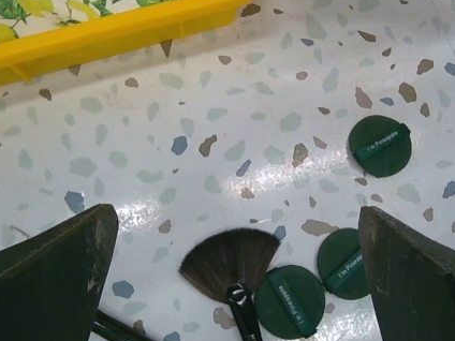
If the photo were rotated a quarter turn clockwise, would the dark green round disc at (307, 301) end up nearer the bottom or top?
Bottom
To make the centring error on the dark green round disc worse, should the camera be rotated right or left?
Left
